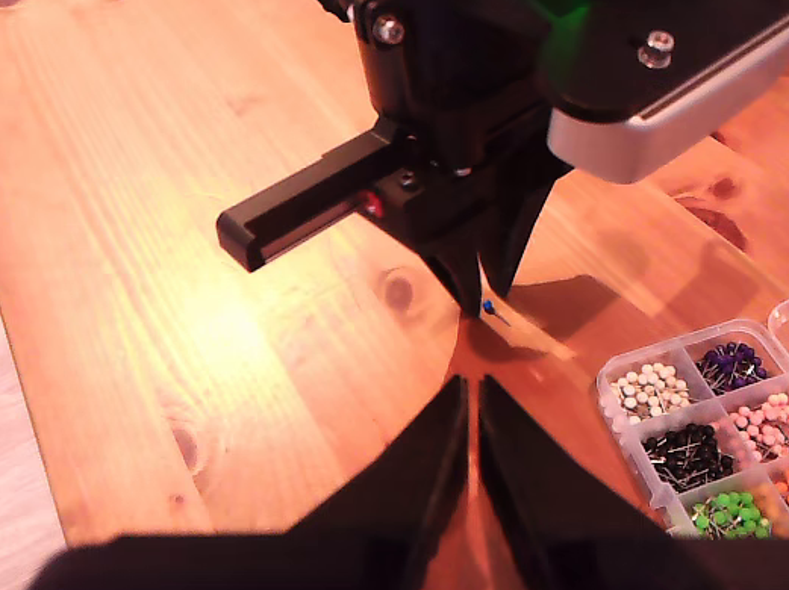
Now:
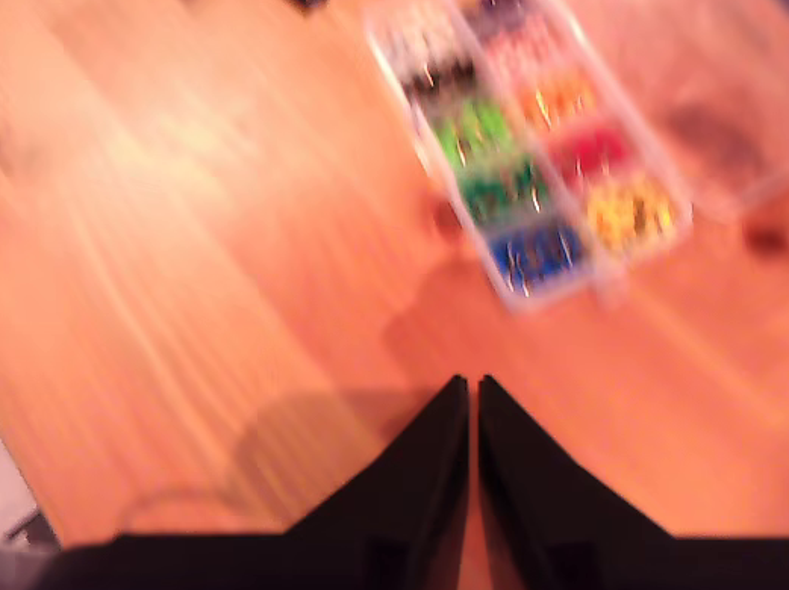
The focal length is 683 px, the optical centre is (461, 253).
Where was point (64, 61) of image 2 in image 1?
[274, 372]
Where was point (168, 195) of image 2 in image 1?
hidden
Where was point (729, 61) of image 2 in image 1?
out of view
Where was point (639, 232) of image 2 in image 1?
out of view
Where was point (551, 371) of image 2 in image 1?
out of view
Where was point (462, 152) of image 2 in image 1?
hidden
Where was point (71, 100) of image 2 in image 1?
[279, 418]
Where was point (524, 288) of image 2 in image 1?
out of view
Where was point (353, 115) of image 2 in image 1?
hidden
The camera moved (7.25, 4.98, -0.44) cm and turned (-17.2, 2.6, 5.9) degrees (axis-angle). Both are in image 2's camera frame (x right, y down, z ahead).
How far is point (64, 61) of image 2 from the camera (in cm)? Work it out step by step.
Same point in image 1: (274, 372)
Lens distortion: small
Corrected for the turn = (274, 372) rotated by (17.2, -2.6, -5.9) degrees = (245, 186)
Disparity in x = 245 - 64 = 181 px
Pixels from centre = 245 - 461 = -216 px
Depth = (focal length · move right - pixels from centre · move ahead) / disparity = (683 · 7.25 - (-216) · (-0.44)) / 181 = (4951.75 - 95.04) / 181 = 4856.71 / 181 = 26.8 cm
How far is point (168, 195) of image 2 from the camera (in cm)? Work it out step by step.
Same point in image 1: hidden, so can't triangulate
Depth ≈ 24.3 cm
